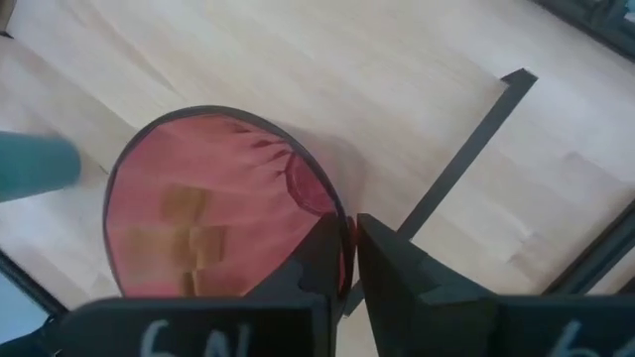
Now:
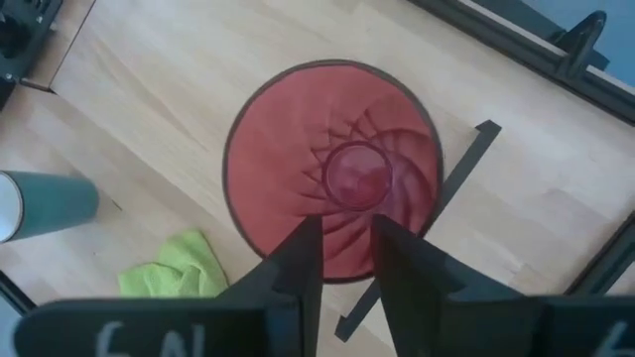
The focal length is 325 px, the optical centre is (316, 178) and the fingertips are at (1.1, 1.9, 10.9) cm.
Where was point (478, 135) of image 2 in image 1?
[506, 88]
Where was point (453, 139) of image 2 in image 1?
[476, 94]
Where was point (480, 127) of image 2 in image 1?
[509, 78]
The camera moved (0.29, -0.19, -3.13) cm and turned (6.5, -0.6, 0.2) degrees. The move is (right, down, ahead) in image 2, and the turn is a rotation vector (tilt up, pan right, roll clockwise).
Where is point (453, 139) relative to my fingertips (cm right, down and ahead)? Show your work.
Same point in image 1: (476, 94)
Lens distortion: small
Without the rotation = (476, 94) rotated by (-6.5, 0.6, -0.2) degrees = (476, 131)
Parallax in x = 476 - 453 = 23 px
Pixels from centre = 476 - 316 = 160 px
Depth = (focal length * move right - pixels from centre * move ahead) / parallax = (325 * 0.29 - 160 * (-3.13)) / 23 = (94.25 - (-500.8)) / 23 = 595.05 / 23 = 25.9 cm
Right of the camera = (x - centre x) * depth / focal length = (453 - 316) * 25.9 / 325 = 10.9 cm
Down from the camera = (y - centre y) * depth / focal length = (139 - 178) * 25.9 / 325 = -3.1 cm
Offset = (right, down, depth) - fingertips = (10.9, -3.1, 25.9) - (1.1, 1.9, 10.9) = (9.8, -5.0, 15.0) cm
Between the fingers? no
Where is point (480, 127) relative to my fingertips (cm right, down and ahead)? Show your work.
Same point in image 1: (509, 78)
Lens distortion: small
Without the rotation = (509, 78) rotated by (-6.5, 0.6, -0.2) degrees = (508, 116)
Parallax in x = 508 - 480 = 28 px
Pixels from centre = 508 - 316 = 192 px
Depth = (focal length * move right - pixels from centre * move ahead) / parallax = (325 * 0.29 - 192 * (-3.13)) / 28 = (94.25 - (-600.96)) / 28 = 695.21 / 28 = 24.8 cm
Right of the camera ≈ 12.7 cm
Down from the camera ≈ -3.9 cm
Offset = (right, down, depth) - fingertips = (12.7, -3.9, 24.8) - (1.1, 1.9, 10.9) = (11.6, -5.8, 13.9) cm
Between the fingers? no
